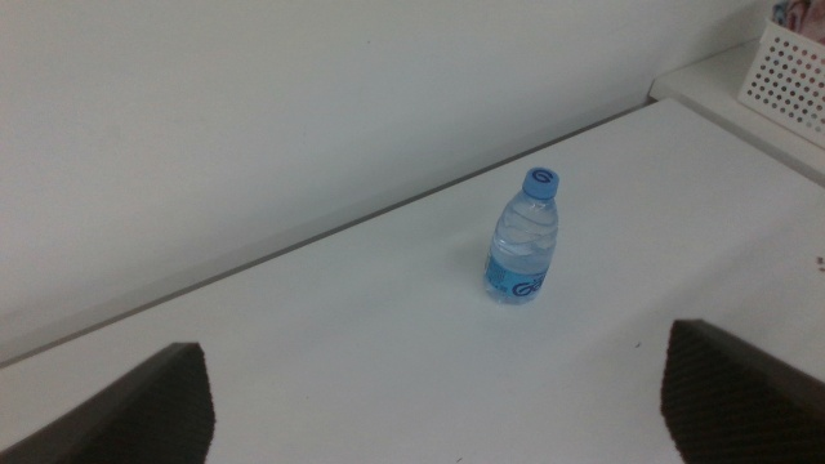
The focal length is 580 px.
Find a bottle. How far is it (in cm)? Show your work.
Pixel: (522, 245)
Edges: (496, 227), (554, 244)
Size in pixels = sqrt((554 - 496)^2 + (244 - 227)^2) = 60 px
True size ≈ 5.9 cm
Depth = focal length * true size / size in pixels = 580 * 5.9 / 60 = 57.0 cm
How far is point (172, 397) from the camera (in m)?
0.092
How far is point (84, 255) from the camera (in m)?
0.583
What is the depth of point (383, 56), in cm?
63.6
